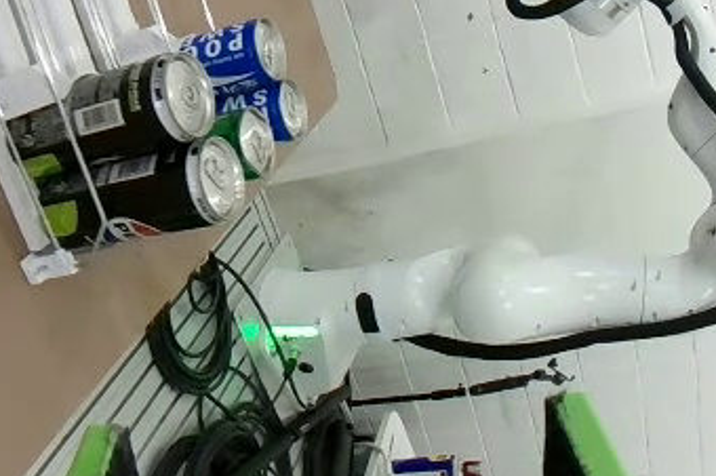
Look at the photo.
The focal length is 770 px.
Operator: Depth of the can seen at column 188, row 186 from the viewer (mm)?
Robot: ~446 millimeters.
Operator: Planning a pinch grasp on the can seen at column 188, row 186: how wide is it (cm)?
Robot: ~4.9 centimeters.
